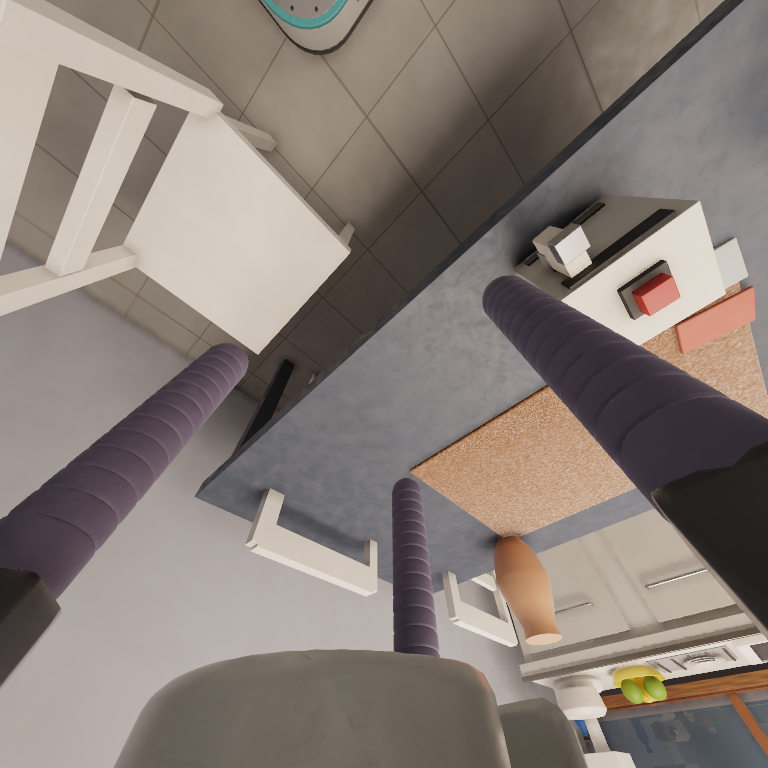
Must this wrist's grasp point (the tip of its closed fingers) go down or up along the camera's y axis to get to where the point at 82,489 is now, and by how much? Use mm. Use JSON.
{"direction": "down", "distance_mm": 19}

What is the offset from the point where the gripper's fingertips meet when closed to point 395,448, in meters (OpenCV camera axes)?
(0.037, 0.187, 0.724)

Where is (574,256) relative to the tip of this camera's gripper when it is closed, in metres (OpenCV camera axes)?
(0.261, -0.176, 0.258)

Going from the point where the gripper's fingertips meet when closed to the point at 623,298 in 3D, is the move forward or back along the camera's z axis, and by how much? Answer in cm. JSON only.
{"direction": "forward", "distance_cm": 27.5}

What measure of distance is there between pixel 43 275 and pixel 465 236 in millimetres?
1276

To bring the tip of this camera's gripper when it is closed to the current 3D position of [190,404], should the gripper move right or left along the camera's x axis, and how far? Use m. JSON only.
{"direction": "left", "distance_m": 0.057}

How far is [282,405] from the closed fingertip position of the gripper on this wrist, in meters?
1.704

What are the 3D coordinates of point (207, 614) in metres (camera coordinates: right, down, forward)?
(-0.592, 0.773, 0.985)

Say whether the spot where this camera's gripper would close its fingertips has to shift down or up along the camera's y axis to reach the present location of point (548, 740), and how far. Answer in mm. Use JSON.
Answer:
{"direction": "down", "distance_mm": 47}

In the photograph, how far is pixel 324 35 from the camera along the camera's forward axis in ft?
2.571

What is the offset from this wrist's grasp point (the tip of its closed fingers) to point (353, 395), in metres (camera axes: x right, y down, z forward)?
(-0.075, 0.027, 0.610)

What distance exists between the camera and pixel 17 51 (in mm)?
304

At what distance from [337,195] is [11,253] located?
1.356m

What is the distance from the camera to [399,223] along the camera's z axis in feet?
3.948

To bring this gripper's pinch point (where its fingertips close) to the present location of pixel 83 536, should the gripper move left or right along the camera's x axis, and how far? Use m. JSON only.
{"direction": "left", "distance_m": 0.057}

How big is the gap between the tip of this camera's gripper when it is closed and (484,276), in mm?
537

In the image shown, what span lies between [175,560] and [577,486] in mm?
1377

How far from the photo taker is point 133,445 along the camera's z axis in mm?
73

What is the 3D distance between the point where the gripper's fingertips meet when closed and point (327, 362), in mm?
1466

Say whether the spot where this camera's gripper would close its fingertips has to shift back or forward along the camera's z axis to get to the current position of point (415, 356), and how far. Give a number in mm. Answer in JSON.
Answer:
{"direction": "forward", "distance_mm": 548}
